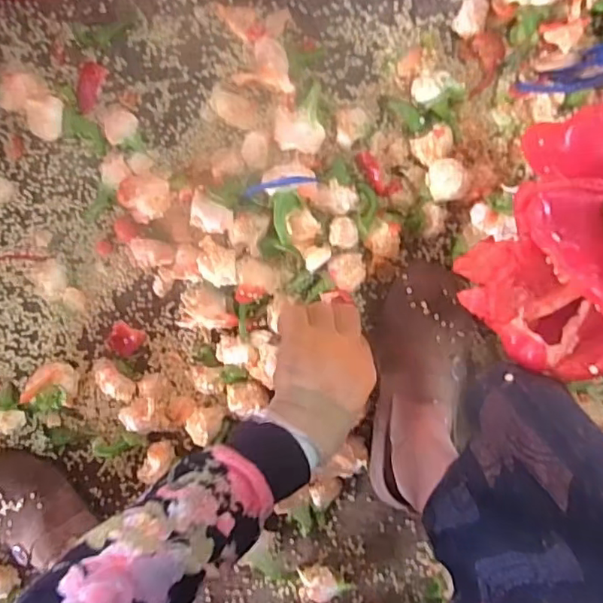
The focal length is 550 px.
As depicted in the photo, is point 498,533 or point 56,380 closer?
point 498,533

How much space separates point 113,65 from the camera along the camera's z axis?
51.0 centimetres

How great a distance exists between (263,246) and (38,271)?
0.765 feet

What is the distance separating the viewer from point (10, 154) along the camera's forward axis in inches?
20.48

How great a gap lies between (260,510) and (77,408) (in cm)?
26.8

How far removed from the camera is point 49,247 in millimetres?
534

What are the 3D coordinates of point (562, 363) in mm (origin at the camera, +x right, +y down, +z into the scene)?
(154, 37, 351)

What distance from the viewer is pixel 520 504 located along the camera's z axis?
0.322 m

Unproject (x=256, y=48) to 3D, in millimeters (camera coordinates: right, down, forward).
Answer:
(-44, -238, 506)

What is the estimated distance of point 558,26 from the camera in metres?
0.494

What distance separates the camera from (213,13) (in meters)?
0.505

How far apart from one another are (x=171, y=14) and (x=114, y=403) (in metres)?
0.395

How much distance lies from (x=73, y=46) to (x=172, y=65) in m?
0.098

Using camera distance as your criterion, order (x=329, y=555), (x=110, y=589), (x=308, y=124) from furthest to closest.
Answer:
(x=329, y=555), (x=308, y=124), (x=110, y=589)

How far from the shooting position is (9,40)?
0.501m

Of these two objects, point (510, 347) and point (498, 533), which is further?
point (510, 347)

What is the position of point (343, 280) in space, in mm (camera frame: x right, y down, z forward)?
(37, -20, 520)

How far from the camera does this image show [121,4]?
1.645 ft

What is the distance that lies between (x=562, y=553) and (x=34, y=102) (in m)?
0.505

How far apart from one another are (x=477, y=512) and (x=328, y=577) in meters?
0.288

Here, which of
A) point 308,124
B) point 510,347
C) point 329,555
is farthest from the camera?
point 329,555

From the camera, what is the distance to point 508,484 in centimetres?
33.4

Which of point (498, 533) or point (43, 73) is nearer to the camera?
point (498, 533)
